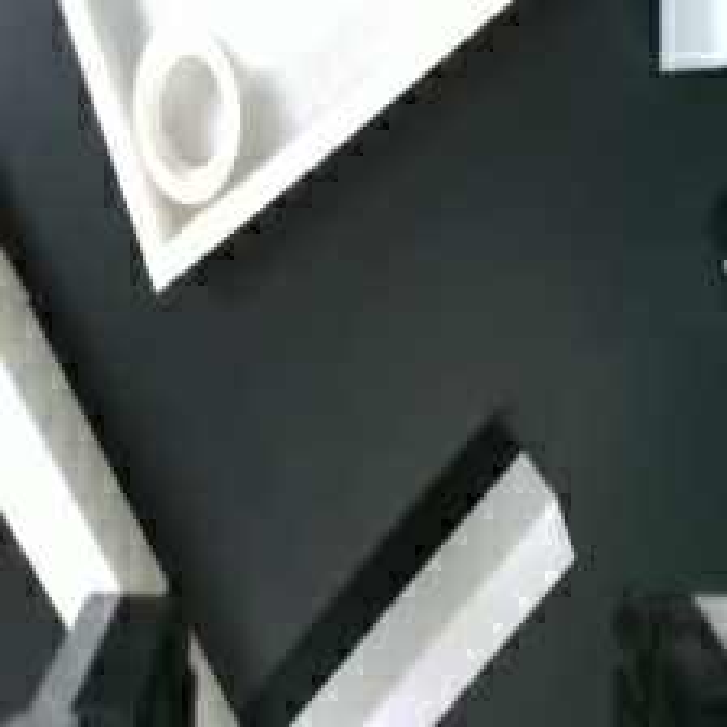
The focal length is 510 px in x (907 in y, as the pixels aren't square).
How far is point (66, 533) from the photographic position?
177 mm

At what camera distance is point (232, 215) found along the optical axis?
173 mm

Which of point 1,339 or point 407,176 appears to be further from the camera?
point 407,176

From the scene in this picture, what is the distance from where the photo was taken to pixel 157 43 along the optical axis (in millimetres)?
163

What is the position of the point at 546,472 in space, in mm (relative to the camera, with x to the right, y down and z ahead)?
(86, 31, 248)

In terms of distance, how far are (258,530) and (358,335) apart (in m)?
0.064

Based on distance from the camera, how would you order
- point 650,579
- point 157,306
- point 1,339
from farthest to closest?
point 650,579 > point 157,306 > point 1,339

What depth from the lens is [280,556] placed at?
0.226 metres

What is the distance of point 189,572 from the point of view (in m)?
0.218

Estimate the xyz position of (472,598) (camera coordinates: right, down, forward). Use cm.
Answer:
(4.4, 5.7, 21.6)

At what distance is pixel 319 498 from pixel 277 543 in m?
0.021

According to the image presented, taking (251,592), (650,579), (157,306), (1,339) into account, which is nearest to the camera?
(1,339)

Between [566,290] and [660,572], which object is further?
[660,572]

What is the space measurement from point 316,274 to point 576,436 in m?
0.134

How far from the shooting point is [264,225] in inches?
8.01

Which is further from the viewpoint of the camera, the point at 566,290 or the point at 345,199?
the point at 566,290

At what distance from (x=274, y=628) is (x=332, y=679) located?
3.0 cm

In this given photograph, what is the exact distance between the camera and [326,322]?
0.214 m

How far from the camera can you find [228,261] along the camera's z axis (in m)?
0.203

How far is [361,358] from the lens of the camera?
0.721ft

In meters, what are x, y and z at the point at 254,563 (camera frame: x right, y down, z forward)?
(-0.050, 0.050, 0.224)

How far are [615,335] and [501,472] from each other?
6.5cm

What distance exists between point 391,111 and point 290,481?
9.7cm
